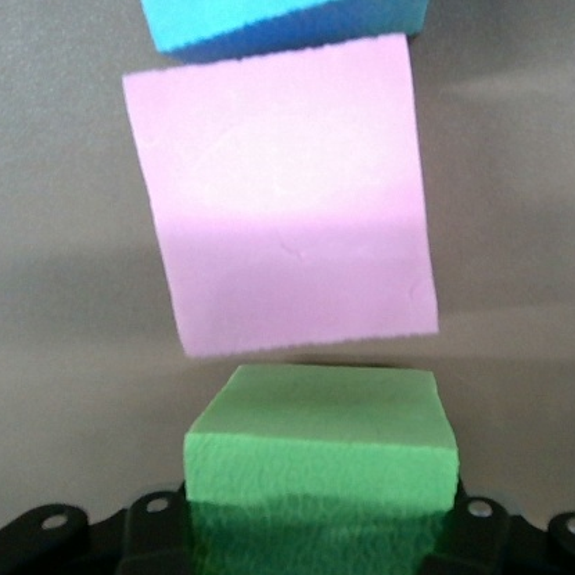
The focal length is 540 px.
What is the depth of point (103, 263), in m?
0.177
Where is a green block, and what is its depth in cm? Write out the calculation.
Location: (322, 470)
Edges: (186, 482), (456, 482)
Size in pixels = 456 - 186 = 270 px
Real size: about 5.8 cm
Depth = focal length * real size / size in pixels = 540 * 5.8 / 270 = 11.6 cm
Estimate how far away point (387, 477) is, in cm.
11.5
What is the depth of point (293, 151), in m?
0.113
